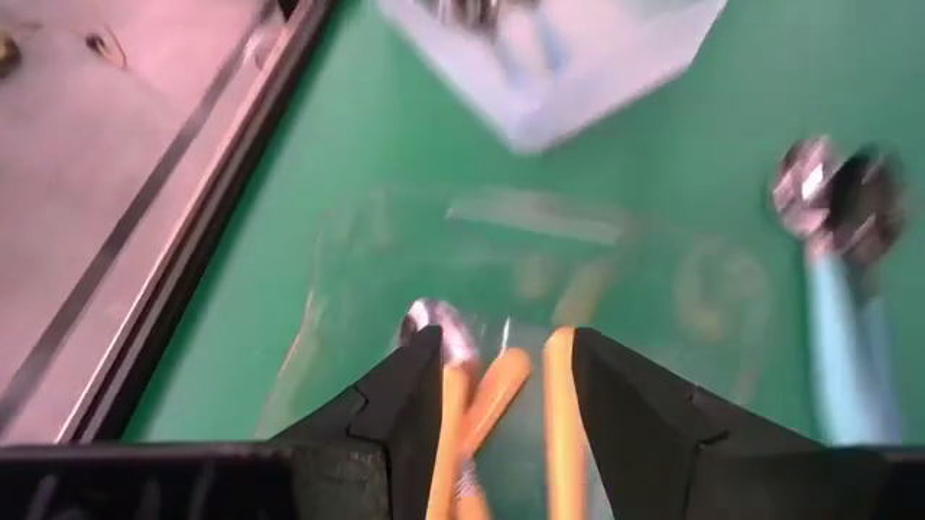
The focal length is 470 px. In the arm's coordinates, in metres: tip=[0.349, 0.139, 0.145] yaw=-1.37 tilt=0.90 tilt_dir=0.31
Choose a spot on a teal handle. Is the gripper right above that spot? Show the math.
Teal handle: pixel (853, 409)
Spot straight below the gripper: (528, 450)
Offset right in the picture ~ 0.152 m
Offset up in the picture ~ 0.013 m
Picture right, in the arm's axes = (cos(yaw), sin(yaw)) = (cos(-1.37), sin(-1.37)) = (0.199, -0.980)
Picture up, in the arm's axes = (-sin(yaw), cos(yaw)) = (0.980, 0.199)
Move = offset right * picture right + offset up * picture up = 0.152 * (0.199, -0.980) + 0.013 * (0.980, 0.199) = (0.043, -0.146) m
New position = tip + move = (0.349, 0.139) + (0.043, -0.146) = (0.392, -0.007) m
Length of the move = sqrt(0.043**2 + (-0.146)**2) = 0.152 m
Lined up (within 0.02 m)? 0.152 >= 0.02, so no
